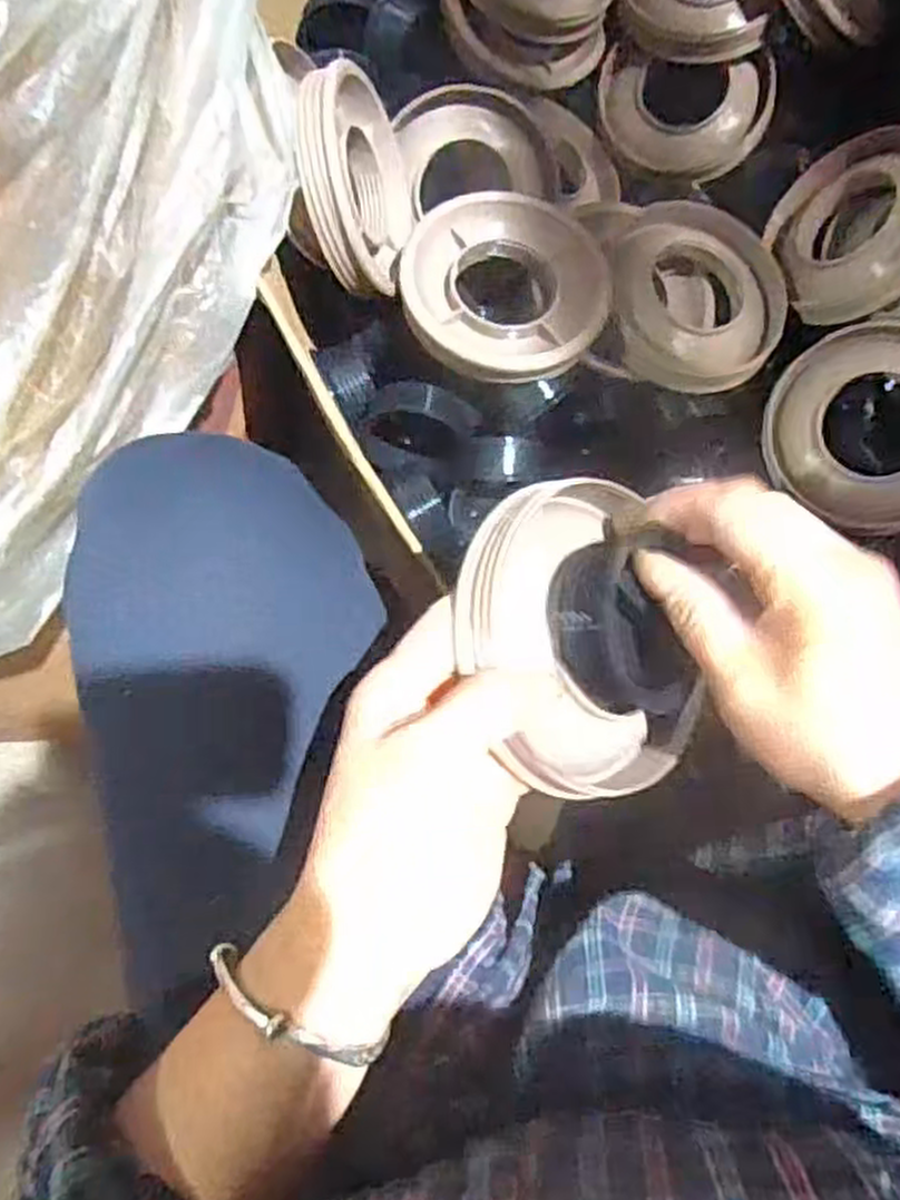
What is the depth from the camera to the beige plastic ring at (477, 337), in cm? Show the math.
Opposite edges: (398, 284), (612, 284)
Actual size across the view ≈ 13.1 cm
Size in the image = 612 − 398 = 214 px
Focal length ≈ 880 px
Distance = focal length × actual size ÷ size in the image = 880 × 13.1 ÷ 214 = 53.9 cm
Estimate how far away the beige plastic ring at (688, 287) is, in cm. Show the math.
Opposite edges: (699, 203), (699, 394)
Actual size across the view ≈ 12.5 cm
Size in the image = 394 − 203 = 191 px
Distance = focal length × actual size ÷ size in the image = 880 × 12.5 ÷ 191 = 57.6 cm
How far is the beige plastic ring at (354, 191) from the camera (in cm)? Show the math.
Opposite edges: (339, 59), (387, 296)
Actual size across the view ≈ 14.4 cm
Size in the image = √((387 − 339)² + (296 − 59)²) = 242 px
Distance = focal length × actual size ÷ size in the image = 880 × 14.4 ÷ 242 = 52.4 cm
